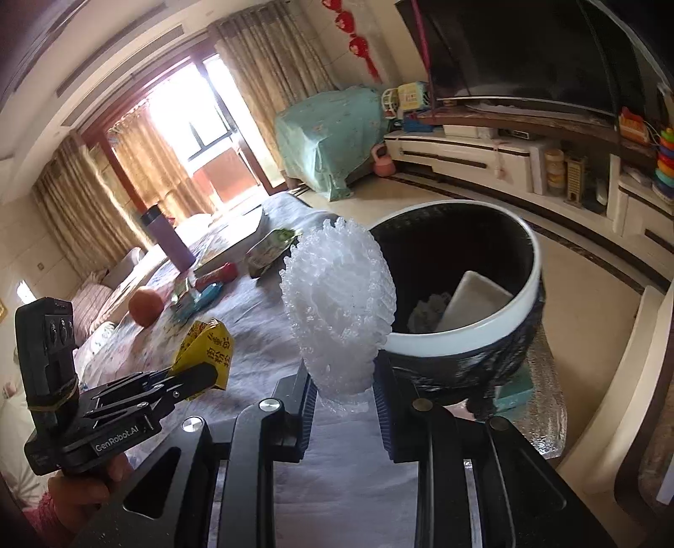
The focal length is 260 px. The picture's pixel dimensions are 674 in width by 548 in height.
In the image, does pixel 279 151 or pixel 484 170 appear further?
pixel 279 151

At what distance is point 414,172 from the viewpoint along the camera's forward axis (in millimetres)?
1627

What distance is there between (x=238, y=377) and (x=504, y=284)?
0.983ft

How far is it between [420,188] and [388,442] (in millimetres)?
1627

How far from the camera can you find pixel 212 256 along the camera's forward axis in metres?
0.457

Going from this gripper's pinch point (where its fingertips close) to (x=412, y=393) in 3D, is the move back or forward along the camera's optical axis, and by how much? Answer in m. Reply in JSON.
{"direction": "back", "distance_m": 0.046}

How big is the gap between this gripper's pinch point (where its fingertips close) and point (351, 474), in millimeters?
84

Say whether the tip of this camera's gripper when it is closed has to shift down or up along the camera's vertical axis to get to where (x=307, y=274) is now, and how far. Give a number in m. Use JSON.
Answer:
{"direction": "up", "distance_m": 0.042}

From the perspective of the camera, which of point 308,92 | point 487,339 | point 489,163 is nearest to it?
point 487,339

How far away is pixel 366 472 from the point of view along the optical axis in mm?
141

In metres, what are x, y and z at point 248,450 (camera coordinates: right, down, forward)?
(-0.024, 0.042, 0.056)

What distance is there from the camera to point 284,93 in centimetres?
195.1

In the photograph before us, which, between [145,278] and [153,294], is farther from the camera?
[145,278]

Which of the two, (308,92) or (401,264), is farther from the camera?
(308,92)

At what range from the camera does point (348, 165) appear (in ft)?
5.594

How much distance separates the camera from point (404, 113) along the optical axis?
1389 mm

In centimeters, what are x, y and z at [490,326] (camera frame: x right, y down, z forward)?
(9.5, 2.3, 14.7)

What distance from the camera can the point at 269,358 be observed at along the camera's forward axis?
0.238 metres

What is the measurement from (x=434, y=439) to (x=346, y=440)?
118 mm

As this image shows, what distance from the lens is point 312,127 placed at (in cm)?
170.3

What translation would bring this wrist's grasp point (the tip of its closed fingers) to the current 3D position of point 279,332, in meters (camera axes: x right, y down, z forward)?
(-0.063, 0.006, 0.125)

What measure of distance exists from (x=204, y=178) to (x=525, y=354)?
3.758 meters

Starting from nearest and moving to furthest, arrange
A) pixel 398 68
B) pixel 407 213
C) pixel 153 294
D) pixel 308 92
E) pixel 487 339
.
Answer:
pixel 487 339, pixel 407 213, pixel 153 294, pixel 398 68, pixel 308 92

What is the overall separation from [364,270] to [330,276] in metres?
0.013

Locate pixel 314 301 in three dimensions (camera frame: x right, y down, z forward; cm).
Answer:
(-1.0, 0.4, 9.3)

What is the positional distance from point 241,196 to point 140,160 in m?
1.570

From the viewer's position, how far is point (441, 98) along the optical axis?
3.672ft
